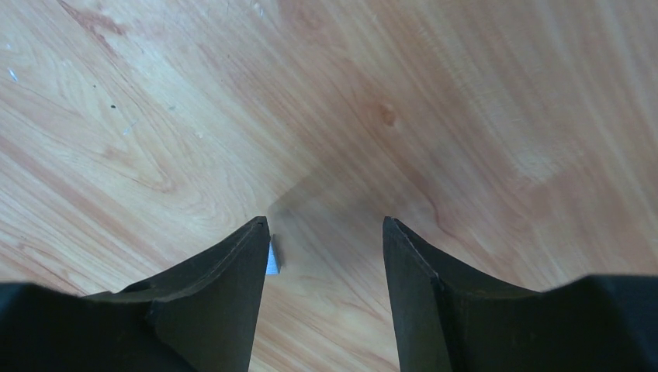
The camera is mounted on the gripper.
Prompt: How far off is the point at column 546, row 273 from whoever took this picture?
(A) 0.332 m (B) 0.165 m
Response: B

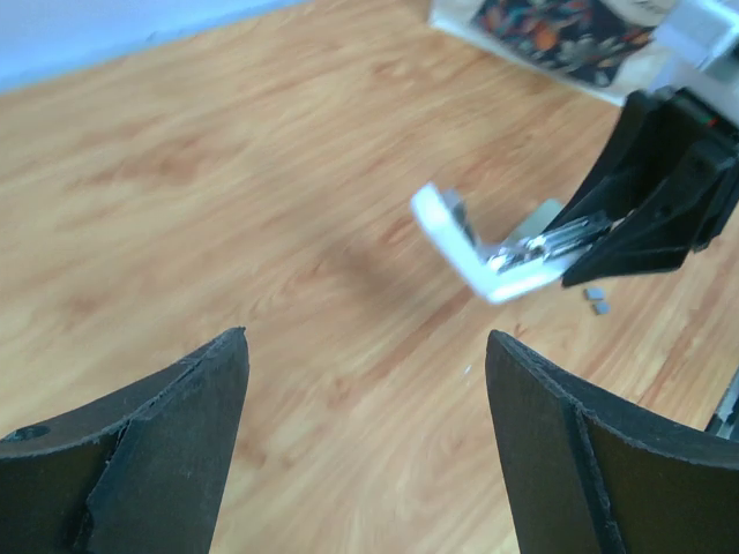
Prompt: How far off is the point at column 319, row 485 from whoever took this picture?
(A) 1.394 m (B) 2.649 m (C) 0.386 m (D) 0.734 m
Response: C

